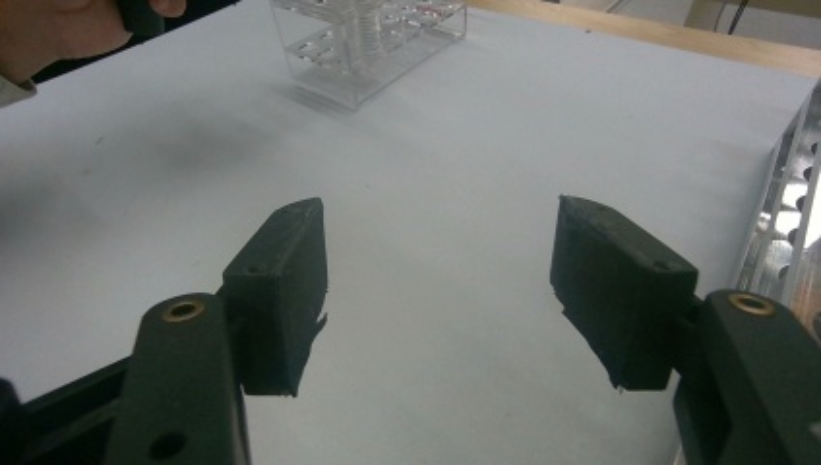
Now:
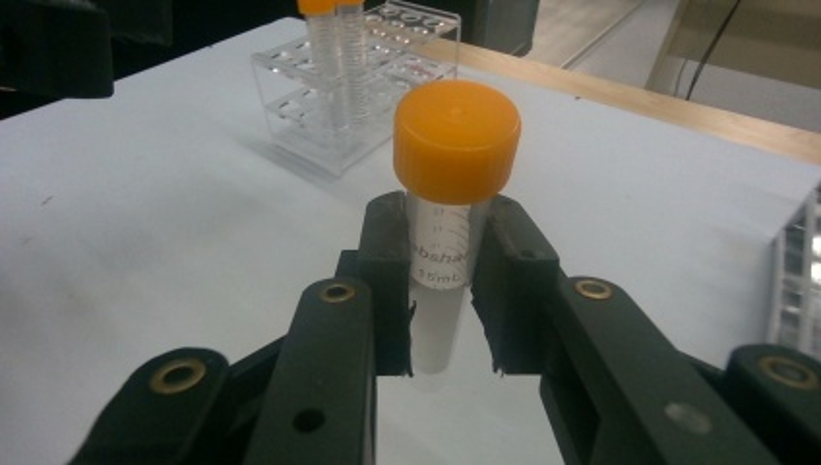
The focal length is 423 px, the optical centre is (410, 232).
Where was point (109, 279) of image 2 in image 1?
[156, 200]
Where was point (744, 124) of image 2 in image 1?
[764, 49]
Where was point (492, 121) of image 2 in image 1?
moved
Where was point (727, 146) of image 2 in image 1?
[738, 67]
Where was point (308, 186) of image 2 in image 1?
[327, 120]
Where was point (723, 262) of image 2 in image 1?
[719, 170]
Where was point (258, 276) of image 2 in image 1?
[283, 193]
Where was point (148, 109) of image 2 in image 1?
[180, 62]
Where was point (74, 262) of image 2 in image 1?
[126, 188]
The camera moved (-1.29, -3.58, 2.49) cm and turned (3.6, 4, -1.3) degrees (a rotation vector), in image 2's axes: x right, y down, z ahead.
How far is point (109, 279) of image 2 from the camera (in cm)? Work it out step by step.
Match in image 1: (156, 200)
Lens distortion: small
With the camera's turn undone = (156, 200) rotated by (-3.6, -4, 1.3) degrees = (115, 219)
Parallax in y = 219 - 279 = -60 px
Pixels from centre = 219 - 232 = -13 px
Depth = (focal length * move down - pixels from centre * move ahead) / parallax = (423 * (-3.58) - (-13) * 2.49) / (-60) = (-1514.34 - (-32.37)) / (-60) = -1481.97 / (-60) = 24.7 cm
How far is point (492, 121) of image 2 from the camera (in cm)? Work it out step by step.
Match in image 1: it moved, so can't triangulate
Depth ~ 6.0 cm
